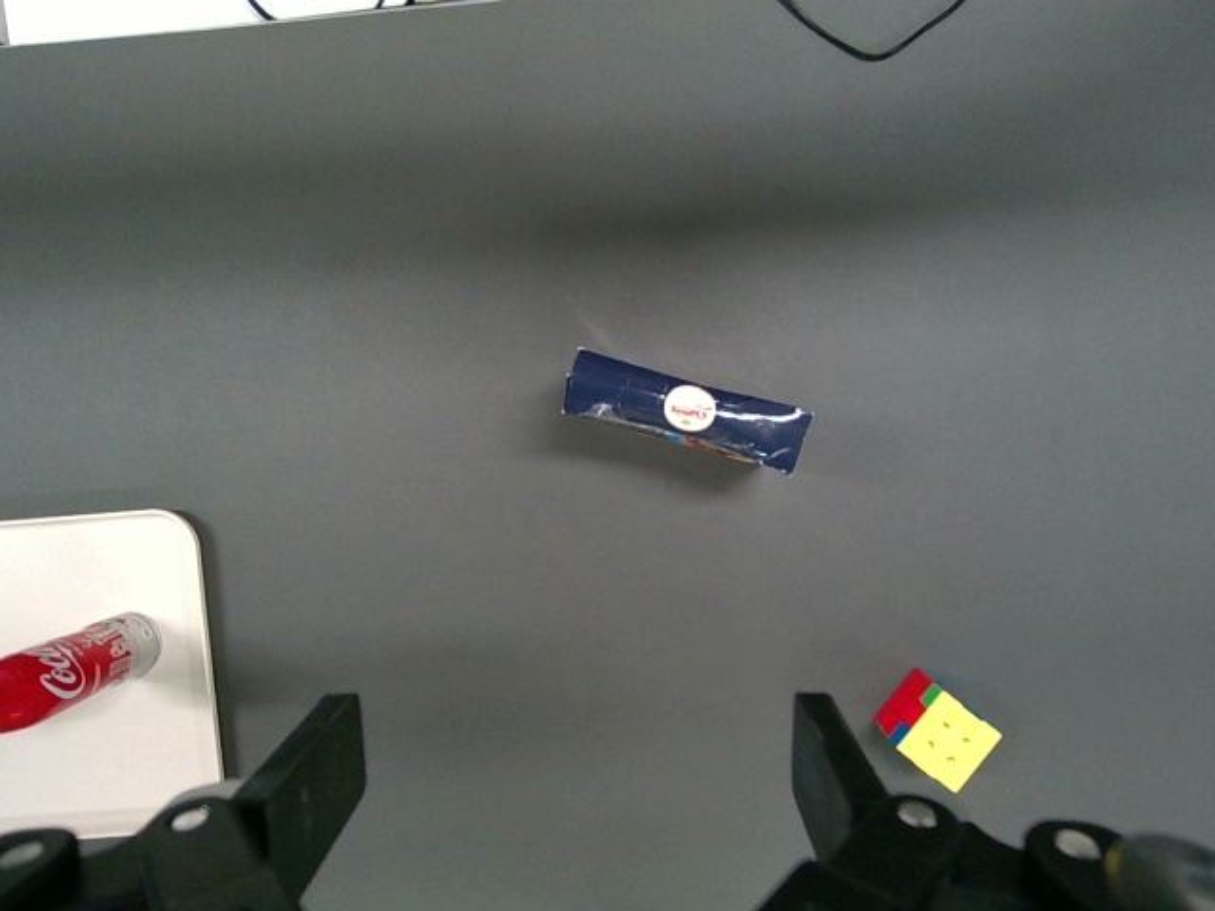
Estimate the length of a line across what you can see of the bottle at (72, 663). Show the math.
Real span ≈ 5.1 cm
Edges: (62, 636), (87, 699)
Span in the image = √((87 - 62)² + (699 - 636)²) = 68 px
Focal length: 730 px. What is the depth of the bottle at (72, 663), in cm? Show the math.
Depth = focal length × real span / span in the image = 730 × 5.1 / 68 = 54.7 cm
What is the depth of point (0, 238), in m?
0.591
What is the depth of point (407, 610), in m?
0.599
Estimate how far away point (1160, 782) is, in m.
0.593
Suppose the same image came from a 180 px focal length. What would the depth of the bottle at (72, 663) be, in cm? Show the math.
Depth = focal length × real span / span in the image = 180 × 5.1 / 68 = 13.5 cm
